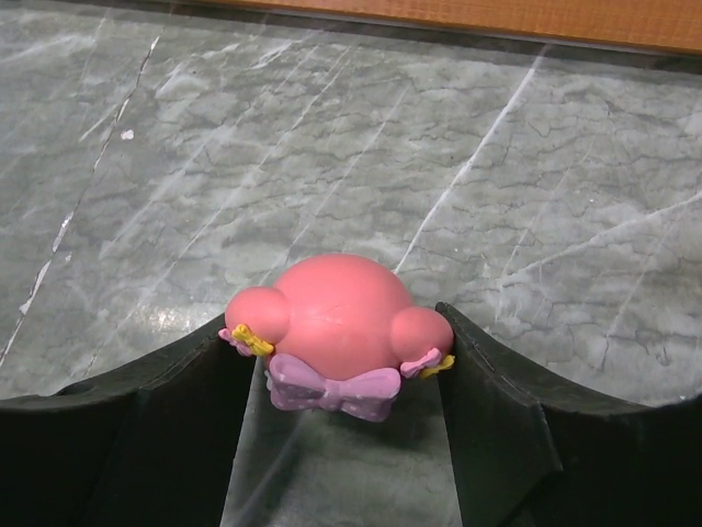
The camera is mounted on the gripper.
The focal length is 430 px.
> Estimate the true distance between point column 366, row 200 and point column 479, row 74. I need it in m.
0.080 m
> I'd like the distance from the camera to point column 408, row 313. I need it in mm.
105 mm
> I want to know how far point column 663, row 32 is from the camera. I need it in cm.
16.4 cm
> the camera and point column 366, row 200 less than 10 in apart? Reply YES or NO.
YES
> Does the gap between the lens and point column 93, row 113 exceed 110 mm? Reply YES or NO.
YES
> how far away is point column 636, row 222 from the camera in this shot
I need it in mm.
159 mm
